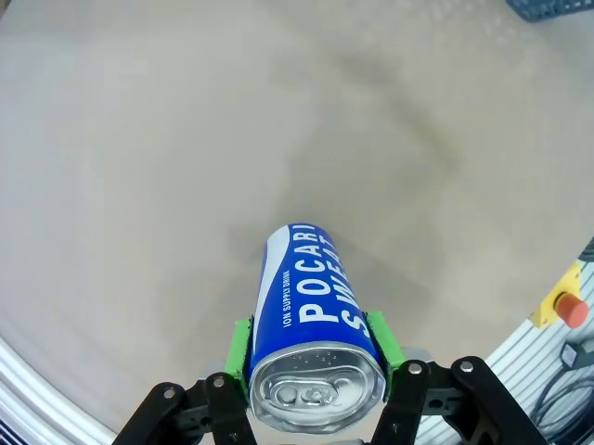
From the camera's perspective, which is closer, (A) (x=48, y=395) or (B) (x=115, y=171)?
(B) (x=115, y=171)

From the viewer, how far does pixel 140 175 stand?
231 millimetres

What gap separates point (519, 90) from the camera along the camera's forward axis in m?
0.204

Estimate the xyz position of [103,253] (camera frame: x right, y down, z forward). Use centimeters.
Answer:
(-17.0, 1.2, 25.1)

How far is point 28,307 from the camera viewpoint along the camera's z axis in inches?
10.79

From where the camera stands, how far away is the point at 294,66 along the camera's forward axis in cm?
20.7

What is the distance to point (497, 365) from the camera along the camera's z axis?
1.469 feet

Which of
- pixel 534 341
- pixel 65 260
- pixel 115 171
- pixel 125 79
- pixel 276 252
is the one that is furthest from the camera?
pixel 534 341

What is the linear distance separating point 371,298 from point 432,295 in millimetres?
51

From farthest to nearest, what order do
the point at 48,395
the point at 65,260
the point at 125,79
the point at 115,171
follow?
the point at 48,395 → the point at 65,260 → the point at 115,171 → the point at 125,79

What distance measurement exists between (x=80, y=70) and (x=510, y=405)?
330mm

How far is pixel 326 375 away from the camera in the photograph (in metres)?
0.108

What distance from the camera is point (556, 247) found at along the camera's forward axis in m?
0.241

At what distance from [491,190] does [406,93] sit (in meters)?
0.099

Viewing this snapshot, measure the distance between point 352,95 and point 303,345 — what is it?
17.3cm

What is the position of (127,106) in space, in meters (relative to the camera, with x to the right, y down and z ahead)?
(-0.132, -0.100, 0.214)

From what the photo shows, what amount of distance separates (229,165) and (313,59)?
0.094 m

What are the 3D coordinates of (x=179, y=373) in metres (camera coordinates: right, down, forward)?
(-0.118, 0.127, 0.287)

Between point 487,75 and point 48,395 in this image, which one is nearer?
point 487,75

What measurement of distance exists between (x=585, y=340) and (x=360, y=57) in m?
0.607

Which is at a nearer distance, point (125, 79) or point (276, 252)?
point (276, 252)

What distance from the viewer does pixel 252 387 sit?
10.8cm

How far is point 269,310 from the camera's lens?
133 mm
